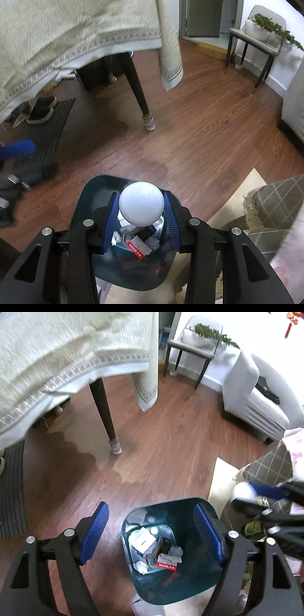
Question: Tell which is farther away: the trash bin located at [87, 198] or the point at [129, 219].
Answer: the trash bin located at [87, 198]

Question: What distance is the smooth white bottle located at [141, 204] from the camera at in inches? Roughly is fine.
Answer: 5 in

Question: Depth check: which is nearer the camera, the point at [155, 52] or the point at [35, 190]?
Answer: the point at [35, 190]

